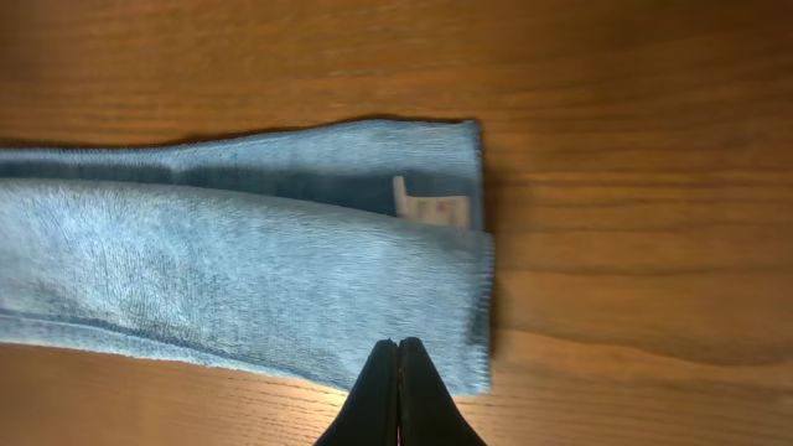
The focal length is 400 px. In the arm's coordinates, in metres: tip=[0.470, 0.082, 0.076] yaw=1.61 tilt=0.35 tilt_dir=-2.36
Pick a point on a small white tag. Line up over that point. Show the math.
Small white tag: pixel (444, 211)
Spot straight below the gripper: (430, 286)
Error right in the image: about 0.002 m
Error up in the image: about 0.026 m
Image right, in the arm's axes = (cos(yaw), sin(yaw)) = (cos(1.61), sin(1.61)) = (-0.039, 0.999)
Image up, in the arm's axes = (-sin(yaw), cos(yaw)) = (-0.999, -0.039)
Move = error right * image right + error up * image up = 0.002 * (-0.039, 0.999) + 0.026 * (-0.999, -0.039) = (-0.026, 0.001) m
New position = tip + move = (0.470, 0.082) + (-0.026, 0.001) = (0.444, 0.083) m
Length of the move = sqrt((-0.026)^2 + 0.001^2) = 0.026 m
Lined up before moving (within 0.02 m)? 0.026 >= 0.02, so no
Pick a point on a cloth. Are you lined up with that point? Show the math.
Cloth: pixel (218, 253)
Spot straight below the gripper: (430, 286)
Error right in the image: about -0.098 m
Error up in the image: about 0.004 m
Image right, in the arm's axes = (cos(yaw), sin(yaw)) = (cos(1.61), sin(1.61)) = (-0.039, 0.999)
Image up, in the arm's axes = (-sin(yaw), cos(yaw)) = (-0.999, -0.039)
Move = error right * image right + error up * image up = -0.098 * (-0.039, 0.999) + 0.004 * (-0.999, -0.039) = (0.000, -0.098) m
New position = tip + move = (0.470, 0.082) + (0.000, -0.098) = (0.470, -0.016) m
Length of the move = sqrt(0.000^2 + (-0.098)^2) = 0.098 m
Lined up (within 0.02 m)? 0.098 >= 0.02, so no
